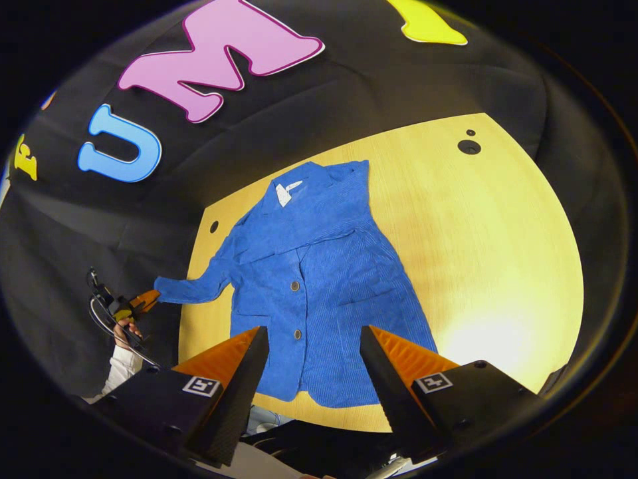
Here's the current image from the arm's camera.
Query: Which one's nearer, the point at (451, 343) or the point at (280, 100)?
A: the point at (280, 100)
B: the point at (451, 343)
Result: B
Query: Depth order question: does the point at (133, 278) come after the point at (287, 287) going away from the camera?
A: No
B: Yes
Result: B
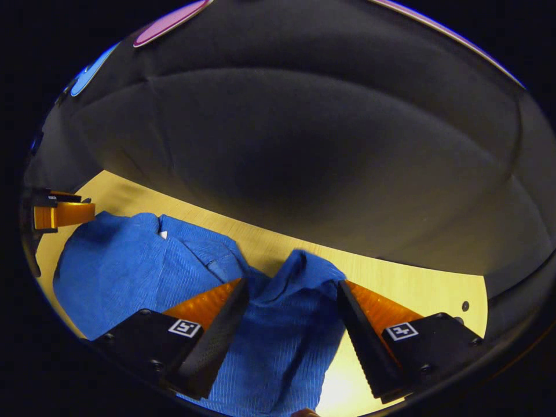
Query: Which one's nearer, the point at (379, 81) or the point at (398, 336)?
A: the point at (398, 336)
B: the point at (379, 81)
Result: A
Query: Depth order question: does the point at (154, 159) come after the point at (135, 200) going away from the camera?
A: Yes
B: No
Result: B
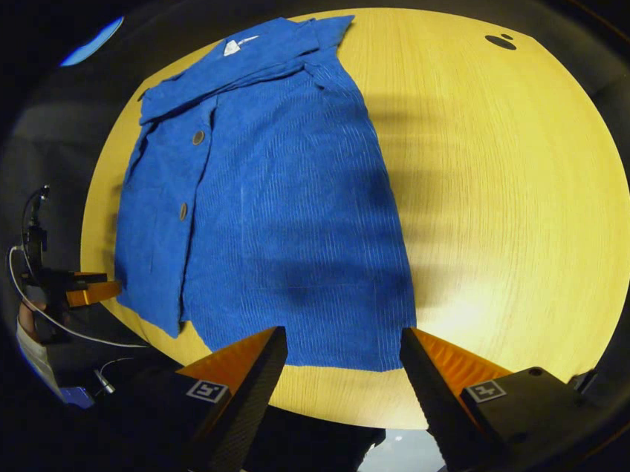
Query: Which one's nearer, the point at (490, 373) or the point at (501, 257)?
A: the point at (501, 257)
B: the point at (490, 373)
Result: B
